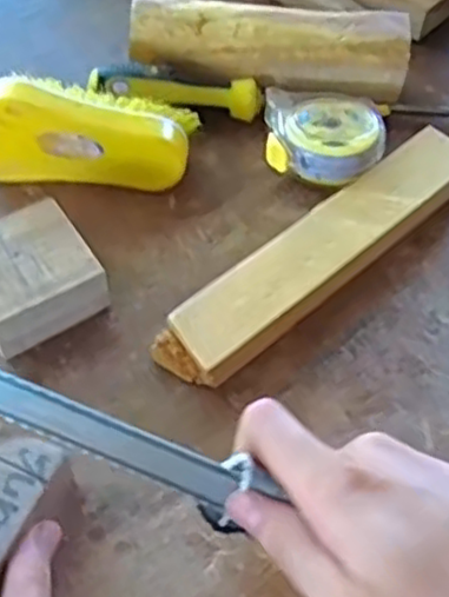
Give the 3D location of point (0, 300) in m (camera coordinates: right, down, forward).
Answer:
(-0.107, 0.001, 0.384)

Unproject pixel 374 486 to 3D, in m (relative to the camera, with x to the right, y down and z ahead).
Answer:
(0.051, 0.064, 0.276)

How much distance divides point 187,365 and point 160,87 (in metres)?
0.184

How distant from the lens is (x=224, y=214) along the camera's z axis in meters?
0.462

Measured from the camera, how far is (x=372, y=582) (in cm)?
26.4

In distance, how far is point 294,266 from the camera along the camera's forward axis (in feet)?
1.368

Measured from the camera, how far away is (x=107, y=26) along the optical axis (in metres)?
0.556

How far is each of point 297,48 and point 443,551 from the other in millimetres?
328

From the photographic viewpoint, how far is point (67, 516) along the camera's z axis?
0.359 metres

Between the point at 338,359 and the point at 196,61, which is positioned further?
the point at 196,61

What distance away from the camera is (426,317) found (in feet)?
1.404

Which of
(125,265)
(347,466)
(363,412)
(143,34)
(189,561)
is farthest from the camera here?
(143,34)

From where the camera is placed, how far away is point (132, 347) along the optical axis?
0.410m

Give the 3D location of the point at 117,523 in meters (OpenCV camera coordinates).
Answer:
(-0.047, 0.098, 0.359)

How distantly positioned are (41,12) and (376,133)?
266 millimetres

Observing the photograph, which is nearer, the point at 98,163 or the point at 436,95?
the point at 98,163

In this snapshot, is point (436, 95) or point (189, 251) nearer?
point (189, 251)

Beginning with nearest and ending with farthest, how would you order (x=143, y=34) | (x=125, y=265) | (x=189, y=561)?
1. (x=189, y=561)
2. (x=125, y=265)
3. (x=143, y=34)

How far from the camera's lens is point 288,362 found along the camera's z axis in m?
0.408

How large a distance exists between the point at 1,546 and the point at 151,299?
0.494 feet

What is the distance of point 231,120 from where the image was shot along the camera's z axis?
504 millimetres

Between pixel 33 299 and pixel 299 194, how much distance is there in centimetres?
17.5

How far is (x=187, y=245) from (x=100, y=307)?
6.8 centimetres
